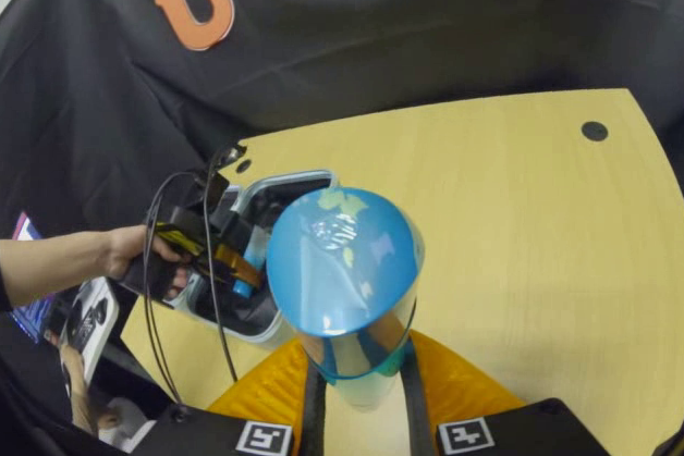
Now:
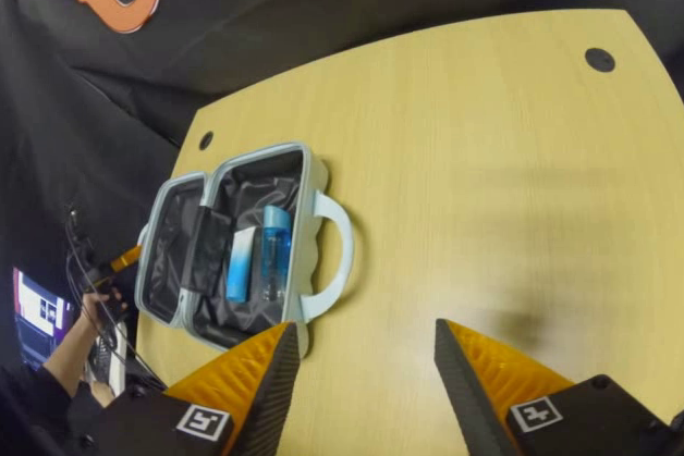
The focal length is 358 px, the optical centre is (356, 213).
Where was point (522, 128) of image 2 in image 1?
[516, 186]
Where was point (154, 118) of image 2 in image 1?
[197, 136]
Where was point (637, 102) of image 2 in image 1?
[625, 166]
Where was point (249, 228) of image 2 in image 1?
[267, 238]
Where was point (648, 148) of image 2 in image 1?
[628, 207]
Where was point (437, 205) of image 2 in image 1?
[430, 242]
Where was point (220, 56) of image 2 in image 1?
[273, 98]
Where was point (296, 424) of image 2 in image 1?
hidden
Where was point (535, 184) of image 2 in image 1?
[519, 232]
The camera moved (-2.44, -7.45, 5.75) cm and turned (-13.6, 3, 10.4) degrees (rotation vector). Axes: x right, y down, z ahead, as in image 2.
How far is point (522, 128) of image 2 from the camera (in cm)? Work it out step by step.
Same point in image 1: (516, 186)
Lens distortion: too large to triangulate
Estimated depth ≈ 41.0 cm
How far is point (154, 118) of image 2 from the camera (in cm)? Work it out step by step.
Same point in image 1: (197, 136)
Lens distortion: too large to triangulate
Estimated depth ≈ 70.9 cm
